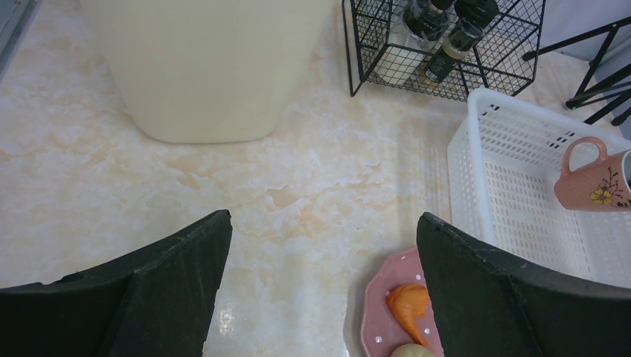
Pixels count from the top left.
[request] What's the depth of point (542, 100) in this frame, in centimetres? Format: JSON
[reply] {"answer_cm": 68.2}
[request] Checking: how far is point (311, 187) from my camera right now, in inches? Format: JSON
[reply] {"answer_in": 16.7}
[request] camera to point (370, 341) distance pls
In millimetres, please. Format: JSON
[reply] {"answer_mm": 361}
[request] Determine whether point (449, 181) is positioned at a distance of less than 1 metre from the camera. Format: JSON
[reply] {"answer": true}
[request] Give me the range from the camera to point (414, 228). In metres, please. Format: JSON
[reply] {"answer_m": 0.448}
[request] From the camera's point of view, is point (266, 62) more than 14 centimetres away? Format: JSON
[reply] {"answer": true}
